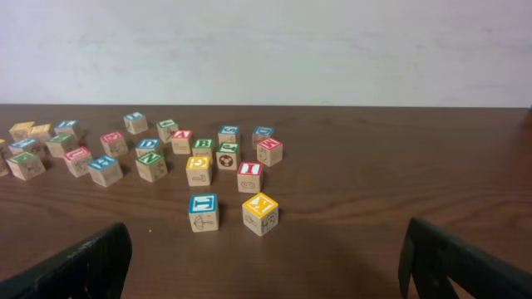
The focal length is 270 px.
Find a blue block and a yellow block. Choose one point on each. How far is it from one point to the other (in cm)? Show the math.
Blue block: at (204, 206), depth ≈ 30.4 cm
Yellow block: at (261, 207), depth ≈ 30.1 cm
Gap across the image ≈ 6.5 cm
Depth gap = 30.4 − 30.1 = 0.3 cm
Total distance = √(gap across the image² + depth gap²) = √(6.5² + 0.3²) = 6.5 cm
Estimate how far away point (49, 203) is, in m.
0.352
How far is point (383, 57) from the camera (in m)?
0.553
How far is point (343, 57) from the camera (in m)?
0.558
